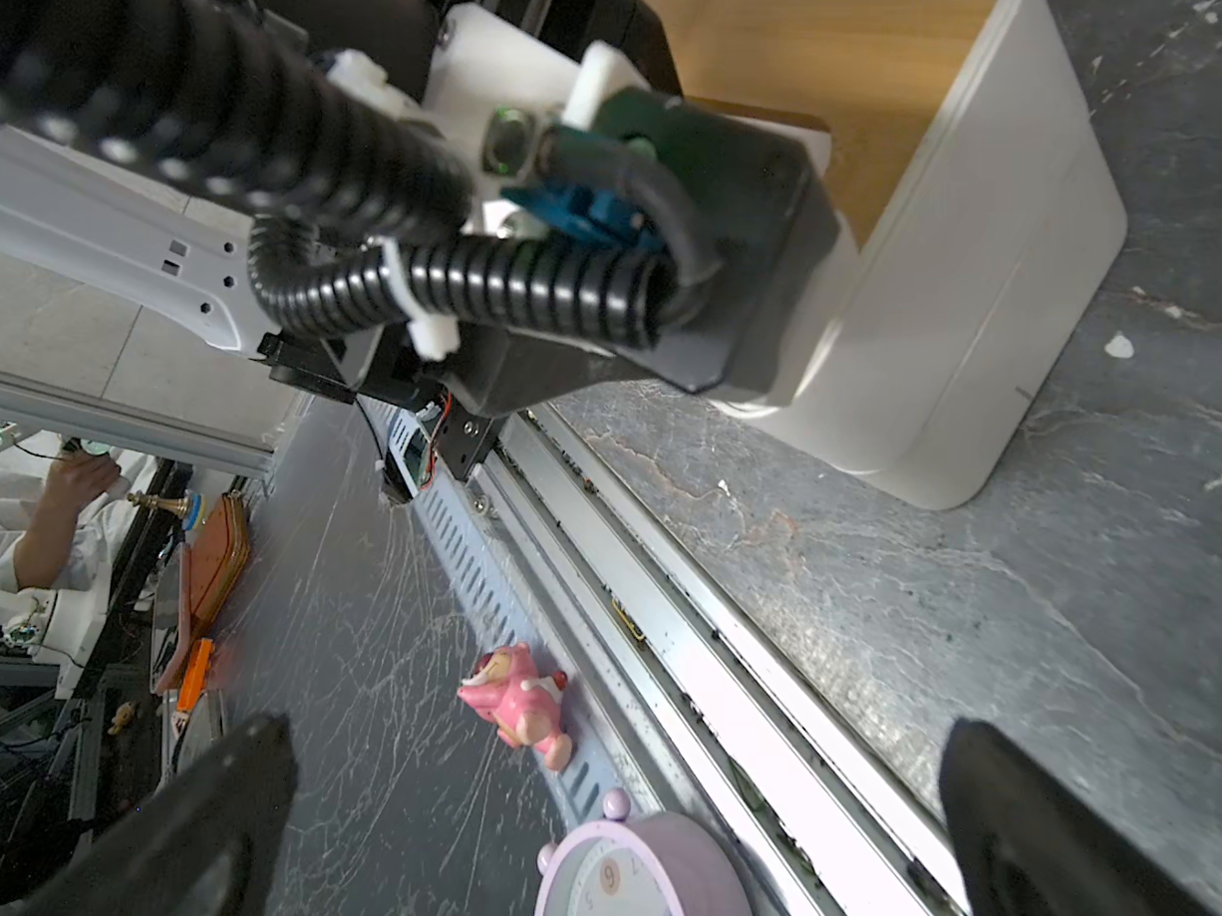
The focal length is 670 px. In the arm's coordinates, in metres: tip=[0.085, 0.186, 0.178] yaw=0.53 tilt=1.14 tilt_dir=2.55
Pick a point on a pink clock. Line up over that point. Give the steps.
Pink clock: at (644, 899)
Going straight down, the gripper lands at: (1013, 756)
Error right in the picture: about -0.126 m
Error up in the picture: about -0.043 m
Picture right, in the arm's axes = (cos(yaw), sin(yaw)) = (cos(0.53), sin(0.53)) = (0.863, 0.506)
Picture up, in the arm's axes = (-sin(yaw), cos(yaw)) = (-0.506, 0.863)
Move = error right * picture right + error up * picture up = -0.126 * (0.863, 0.506) + (-0.043) * (-0.506, 0.863) = (-0.087, -0.101) m
New position = tip + move = (0.085, 0.186) + (-0.087, -0.101) = (-0.002, 0.085) m
Length of the move = sqrt((-0.087)^2 + (-0.101)^2) = 0.133 m
Already lined up (within 0.02 m)? 0.133 >= 0.02, so no
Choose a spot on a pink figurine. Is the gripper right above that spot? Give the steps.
Pink figurine: at (511, 696)
Going straight down, the gripper lands at: (1013, 756)
Error right in the picture: about -0.206 m
Error up in the picture: about 0.022 m
Picture right, in the arm's axes = (cos(yaw), sin(yaw)) = (cos(0.53), sin(0.53)) = (0.863, 0.506)
Picture up, in the arm's axes = (-sin(yaw), cos(yaw)) = (-0.506, 0.863)
Move = error right * picture right + error up * picture up = -0.206 * (0.863, 0.506) + 0.022 * (-0.506, 0.863) = (-0.189, -0.085) m
New position = tip + move = (0.085, 0.186) + (-0.189, -0.085) = (-0.104, 0.101) m
Length of the move = sqrt((-0.189)^2 + (-0.085)^2) = 0.207 m
Lined up (within 0.02 m)? 0.207 >= 0.02, so no
